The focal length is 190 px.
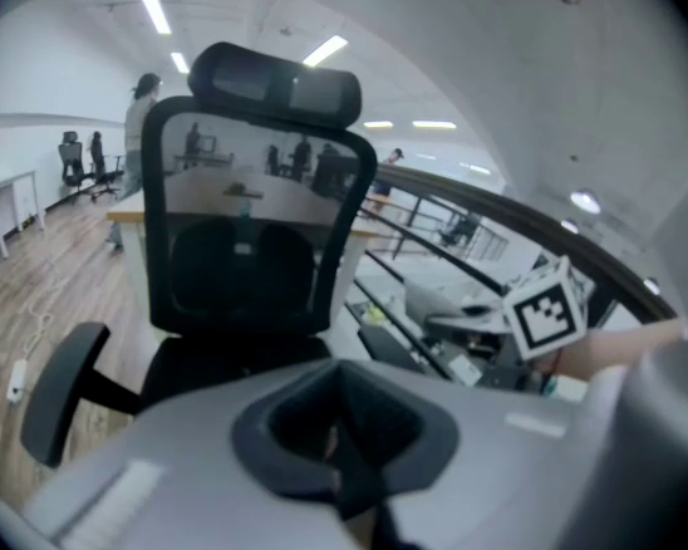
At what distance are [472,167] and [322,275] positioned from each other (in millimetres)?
5374

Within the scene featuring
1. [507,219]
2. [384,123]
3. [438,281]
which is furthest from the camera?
[384,123]

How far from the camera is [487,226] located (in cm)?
396.5

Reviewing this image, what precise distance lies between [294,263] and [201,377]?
34.2 centimetres

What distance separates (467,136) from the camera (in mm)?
3160

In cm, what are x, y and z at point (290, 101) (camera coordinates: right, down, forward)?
(-10.7, -35.6, 29.0)

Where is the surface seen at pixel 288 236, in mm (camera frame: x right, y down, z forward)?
(-119, -82, 387)

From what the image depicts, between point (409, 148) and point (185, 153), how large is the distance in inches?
232.67

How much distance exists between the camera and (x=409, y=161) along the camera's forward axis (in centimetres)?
485.9

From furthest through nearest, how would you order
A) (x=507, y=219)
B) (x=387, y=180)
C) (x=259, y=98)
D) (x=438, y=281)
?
1. (x=438, y=281)
2. (x=387, y=180)
3. (x=507, y=219)
4. (x=259, y=98)

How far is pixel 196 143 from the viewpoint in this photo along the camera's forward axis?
0.256 metres

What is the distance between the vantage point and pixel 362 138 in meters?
0.375

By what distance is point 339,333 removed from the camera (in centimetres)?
102.7

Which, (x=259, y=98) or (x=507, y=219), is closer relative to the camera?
(x=259, y=98)

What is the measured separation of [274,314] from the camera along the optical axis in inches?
17.52

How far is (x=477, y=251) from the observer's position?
403.9 cm

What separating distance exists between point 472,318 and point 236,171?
18.60 inches

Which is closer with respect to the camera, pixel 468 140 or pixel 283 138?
pixel 283 138

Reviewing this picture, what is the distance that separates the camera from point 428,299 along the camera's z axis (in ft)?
0.889

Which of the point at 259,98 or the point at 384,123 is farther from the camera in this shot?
the point at 384,123

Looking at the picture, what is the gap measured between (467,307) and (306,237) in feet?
1.103

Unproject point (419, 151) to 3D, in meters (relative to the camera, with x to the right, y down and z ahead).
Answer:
(2.134, -3.408, 4.439)

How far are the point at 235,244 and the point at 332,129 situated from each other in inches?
12.70
